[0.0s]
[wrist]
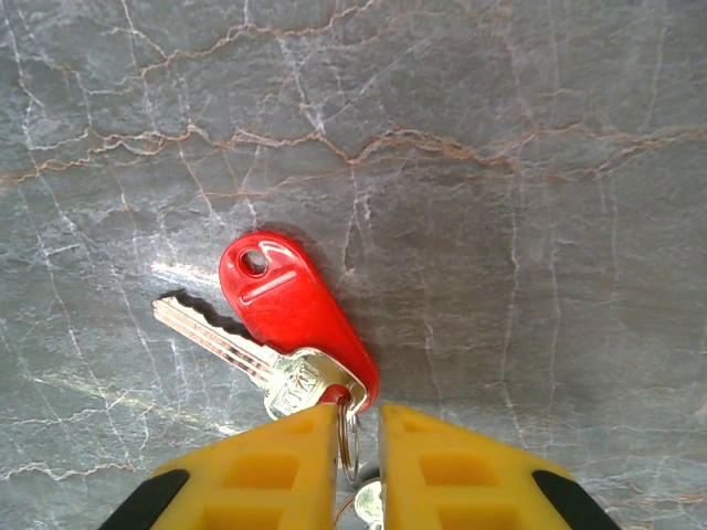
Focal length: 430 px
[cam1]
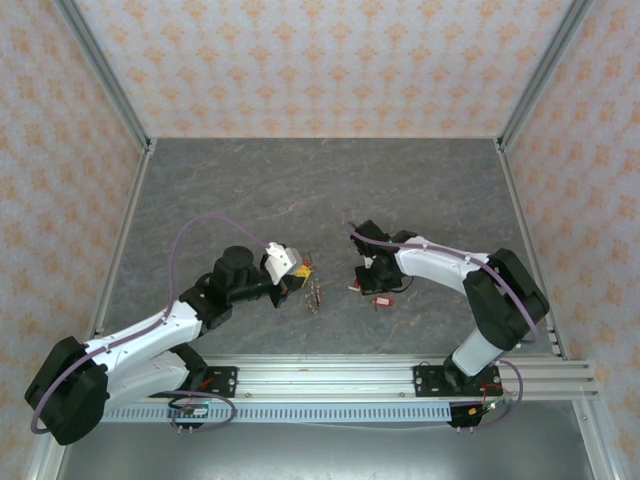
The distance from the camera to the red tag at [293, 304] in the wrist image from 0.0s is 95 millimetres.
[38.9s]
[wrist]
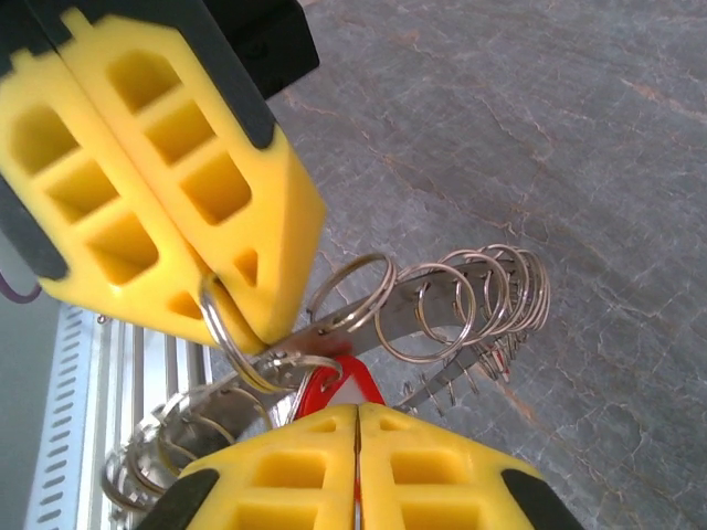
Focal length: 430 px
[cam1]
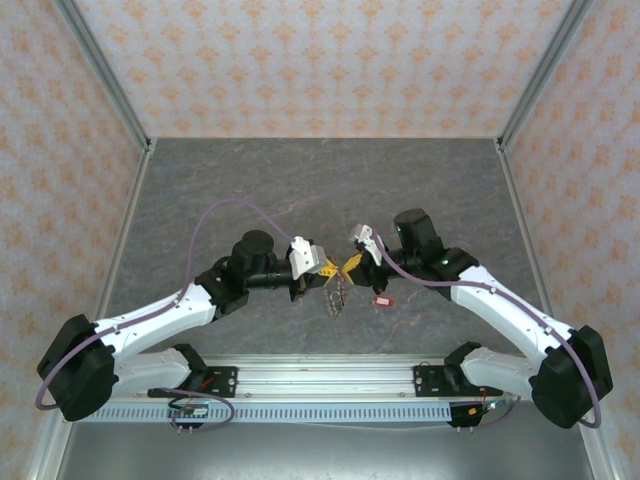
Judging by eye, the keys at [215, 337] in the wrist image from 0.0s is 101 millimetres from the camera.
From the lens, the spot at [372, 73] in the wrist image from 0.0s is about 79 millimetres away.
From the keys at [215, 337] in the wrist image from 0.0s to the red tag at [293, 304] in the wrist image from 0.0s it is 22 millimetres.
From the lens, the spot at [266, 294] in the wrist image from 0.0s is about 96 millimetres away.
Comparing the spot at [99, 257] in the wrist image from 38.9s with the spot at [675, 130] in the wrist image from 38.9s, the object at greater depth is the spot at [675, 130] in the wrist image from 38.9s.
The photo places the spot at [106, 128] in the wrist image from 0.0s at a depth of 89 millimetres.
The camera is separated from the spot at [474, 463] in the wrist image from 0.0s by 70 millimetres.
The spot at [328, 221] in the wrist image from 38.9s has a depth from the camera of 361 millimetres.
